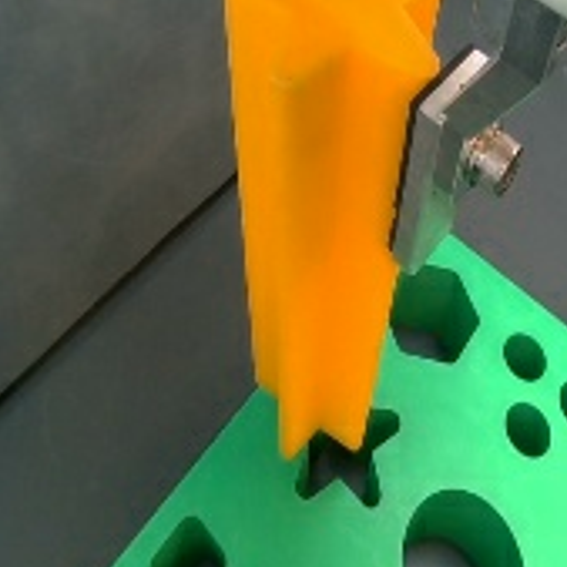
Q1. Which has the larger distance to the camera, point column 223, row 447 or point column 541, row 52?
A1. point column 223, row 447

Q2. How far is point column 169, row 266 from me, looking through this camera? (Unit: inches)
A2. about 14.3 in

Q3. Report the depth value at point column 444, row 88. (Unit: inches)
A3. about 4.2 in

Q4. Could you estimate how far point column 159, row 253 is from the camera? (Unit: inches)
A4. about 14.6 in

